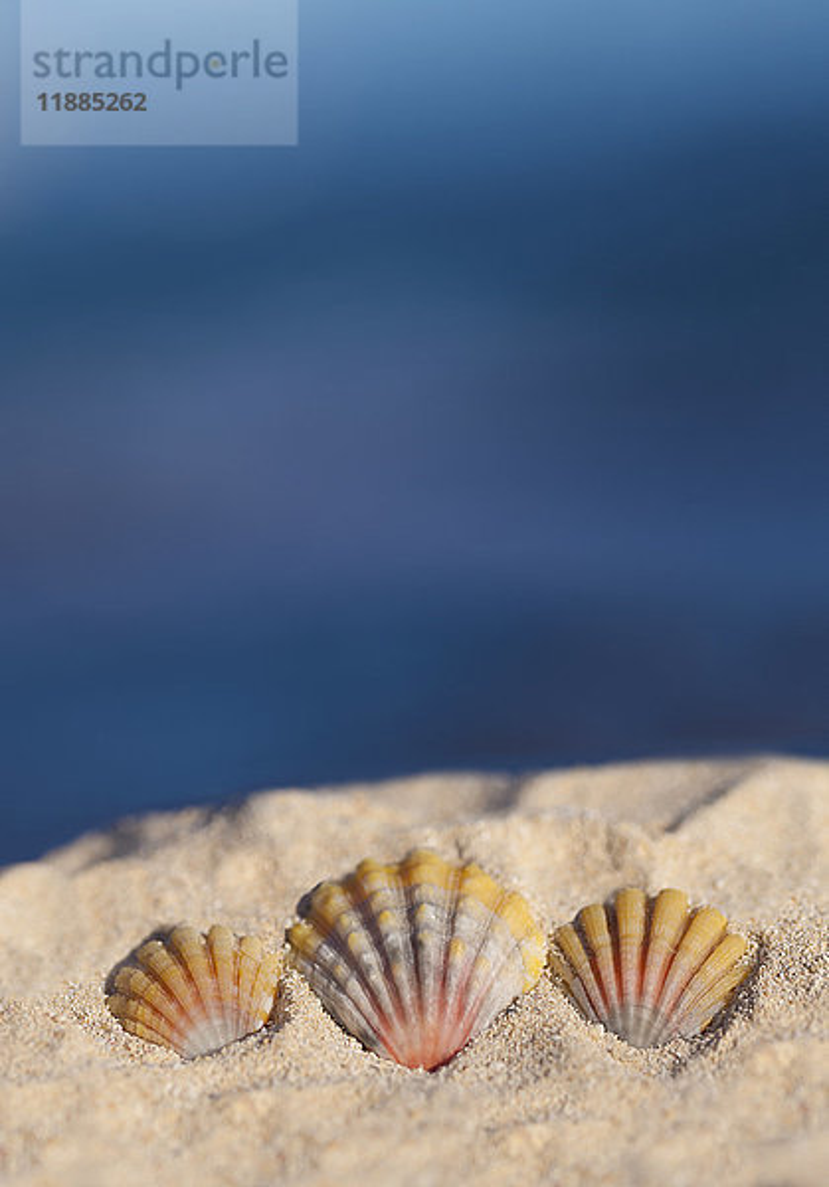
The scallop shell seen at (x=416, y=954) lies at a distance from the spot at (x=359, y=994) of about 0.010 m.
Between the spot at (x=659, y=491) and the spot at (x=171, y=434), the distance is 0.082 m.
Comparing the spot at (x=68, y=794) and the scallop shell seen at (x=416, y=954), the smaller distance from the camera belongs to the scallop shell seen at (x=416, y=954).
